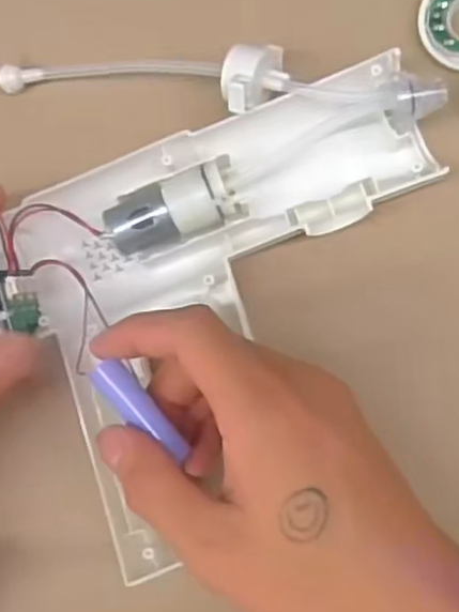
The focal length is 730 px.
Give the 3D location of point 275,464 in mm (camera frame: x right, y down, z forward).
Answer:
(15, 52, 240)

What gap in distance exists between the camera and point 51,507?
1.194 ft

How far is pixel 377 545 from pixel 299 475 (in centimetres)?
3.4

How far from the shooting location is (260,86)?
1.089 ft

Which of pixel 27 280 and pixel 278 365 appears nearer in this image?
pixel 278 365

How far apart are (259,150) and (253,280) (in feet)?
0.212

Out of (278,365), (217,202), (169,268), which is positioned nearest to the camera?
(278,365)

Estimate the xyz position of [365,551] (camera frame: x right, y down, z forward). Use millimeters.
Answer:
(44, 80, 238)

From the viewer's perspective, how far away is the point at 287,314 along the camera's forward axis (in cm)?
36.7

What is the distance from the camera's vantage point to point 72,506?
364 mm

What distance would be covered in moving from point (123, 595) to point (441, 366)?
0.637 ft

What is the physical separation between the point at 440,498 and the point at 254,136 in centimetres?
19.8

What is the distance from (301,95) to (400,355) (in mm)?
134

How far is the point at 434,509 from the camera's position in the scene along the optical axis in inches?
14.15

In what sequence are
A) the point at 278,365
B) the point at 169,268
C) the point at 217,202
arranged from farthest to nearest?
the point at 169,268 → the point at 217,202 → the point at 278,365

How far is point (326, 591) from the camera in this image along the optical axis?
0.784ft

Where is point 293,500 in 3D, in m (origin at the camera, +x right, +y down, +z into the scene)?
(0.021, 0.063, 0.239)

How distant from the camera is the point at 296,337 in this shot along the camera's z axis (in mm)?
368

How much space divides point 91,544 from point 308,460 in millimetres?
168

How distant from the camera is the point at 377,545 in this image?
23.9cm

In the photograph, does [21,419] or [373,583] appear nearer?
[373,583]

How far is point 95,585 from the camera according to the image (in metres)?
0.364

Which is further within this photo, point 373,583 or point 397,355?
point 397,355
